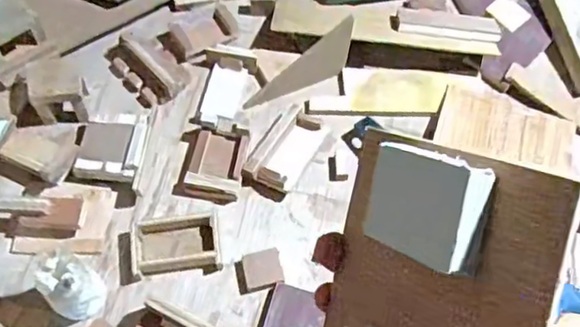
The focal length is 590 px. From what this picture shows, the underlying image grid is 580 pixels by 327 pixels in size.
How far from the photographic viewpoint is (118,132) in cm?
87.4

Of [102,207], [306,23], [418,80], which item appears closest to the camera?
[102,207]

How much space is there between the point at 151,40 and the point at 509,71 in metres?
0.59

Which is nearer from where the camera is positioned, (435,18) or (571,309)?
(571,309)

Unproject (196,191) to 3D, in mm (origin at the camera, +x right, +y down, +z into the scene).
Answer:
(-131, 40, 825)

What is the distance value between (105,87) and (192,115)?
0.15m

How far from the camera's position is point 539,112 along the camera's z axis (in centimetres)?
90.8

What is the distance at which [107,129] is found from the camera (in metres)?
0.87

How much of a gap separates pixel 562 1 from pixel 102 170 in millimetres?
799

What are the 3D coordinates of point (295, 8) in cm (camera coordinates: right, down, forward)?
(1.1, -26.9, 102.5)

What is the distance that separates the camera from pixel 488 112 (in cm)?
91.0

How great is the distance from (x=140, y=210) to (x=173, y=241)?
0.07 metres

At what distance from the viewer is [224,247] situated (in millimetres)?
802

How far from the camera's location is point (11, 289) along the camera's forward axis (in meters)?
0.78

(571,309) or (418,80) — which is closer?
(571,309)

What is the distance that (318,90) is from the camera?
0.94m

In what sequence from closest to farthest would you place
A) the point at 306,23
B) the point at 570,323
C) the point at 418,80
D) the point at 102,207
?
the point at 570,323, the point at 102,207, the point at 418,80, the point at 306,23

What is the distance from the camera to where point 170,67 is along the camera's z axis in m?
0.94

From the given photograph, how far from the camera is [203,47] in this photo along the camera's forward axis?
0.94 m

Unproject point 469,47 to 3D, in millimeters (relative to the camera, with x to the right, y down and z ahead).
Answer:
(298, -191, 966)

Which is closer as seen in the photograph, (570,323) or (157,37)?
(570,323)

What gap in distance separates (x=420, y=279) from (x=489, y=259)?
34mm

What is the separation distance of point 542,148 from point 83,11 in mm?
743
